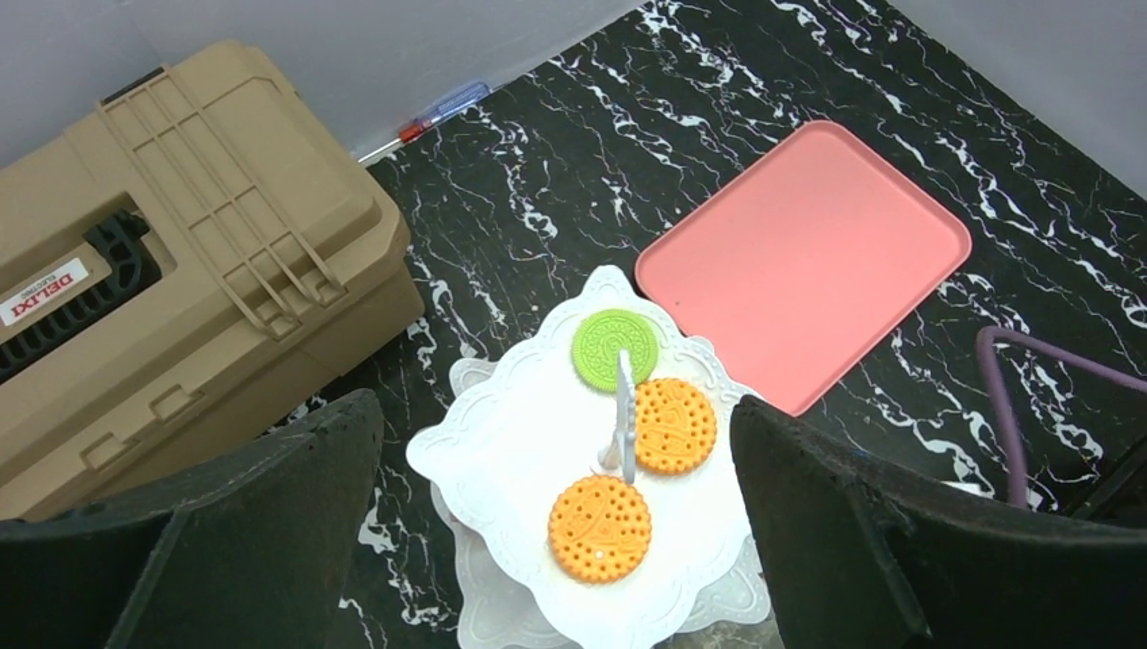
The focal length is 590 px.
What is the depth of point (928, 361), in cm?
56.7
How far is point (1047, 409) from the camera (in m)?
0.55
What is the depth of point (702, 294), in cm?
59.3
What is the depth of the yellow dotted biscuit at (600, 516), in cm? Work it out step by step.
Real size ≈ 4.7 cm
Opposite edges: (600, 476), (600, 583)
Apparent size = 583 − 476 = 107 px
Depth = focal length × real size ÷ apparent size = 590 × 4.7 ÷ 107 = 25.9 cm
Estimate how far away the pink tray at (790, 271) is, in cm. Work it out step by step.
Real size ≈ 22.1 cm
Opposite edges: (731, 183), (879, 338)
Apparent size = √((879 − 731)² + (338 − 183)²) = 214 px
Depth = focal length × real size ÷ apparent size = 590 × 22.1 ÷ 214 = 60.9 cm
